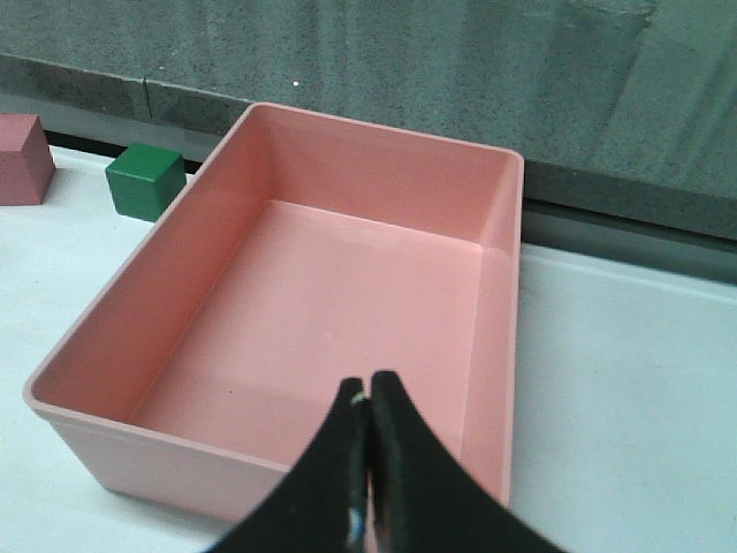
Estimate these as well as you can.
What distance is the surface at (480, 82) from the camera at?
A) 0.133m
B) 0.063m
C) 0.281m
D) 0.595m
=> D
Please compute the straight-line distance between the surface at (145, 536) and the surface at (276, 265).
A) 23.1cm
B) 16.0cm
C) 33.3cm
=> A
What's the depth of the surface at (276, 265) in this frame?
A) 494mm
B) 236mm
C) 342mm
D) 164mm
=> A
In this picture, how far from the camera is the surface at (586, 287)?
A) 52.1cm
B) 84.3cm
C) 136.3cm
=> A
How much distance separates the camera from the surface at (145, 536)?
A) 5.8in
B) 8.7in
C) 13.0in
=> C
